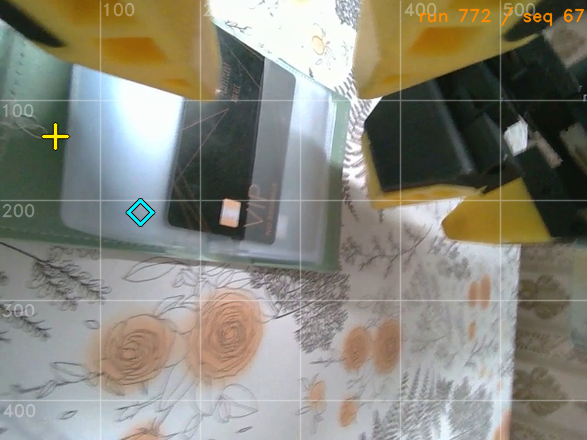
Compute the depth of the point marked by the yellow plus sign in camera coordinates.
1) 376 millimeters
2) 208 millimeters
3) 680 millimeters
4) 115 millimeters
4
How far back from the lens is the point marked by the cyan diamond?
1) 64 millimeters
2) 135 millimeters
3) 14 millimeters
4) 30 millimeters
2
